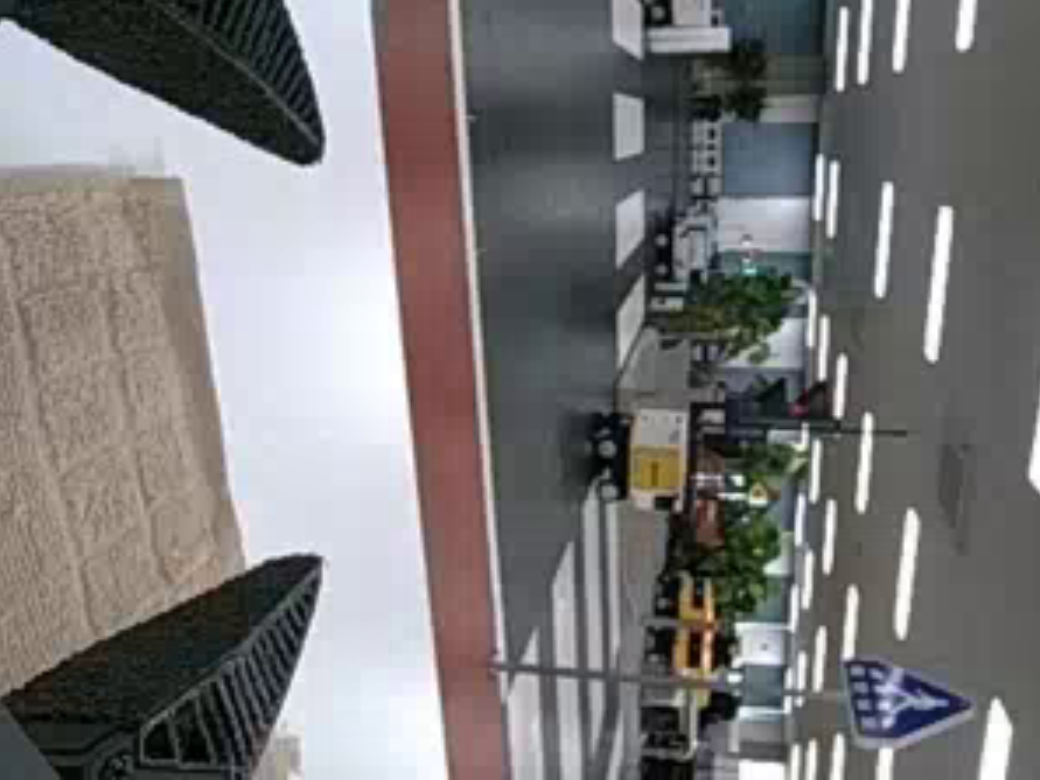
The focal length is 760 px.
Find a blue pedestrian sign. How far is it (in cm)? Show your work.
Pixel: (908, 708)
Edges: (849, 704), (971, 704)
Span in the image = 971 - 849 = 122 px
Real span ≈ 49.6 cm
Depth = focal length * real span / span in the image = 760 * 49.6 / 122 = 309.0 cm
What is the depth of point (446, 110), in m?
2.727
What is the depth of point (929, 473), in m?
6.280
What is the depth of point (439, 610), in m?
2.803
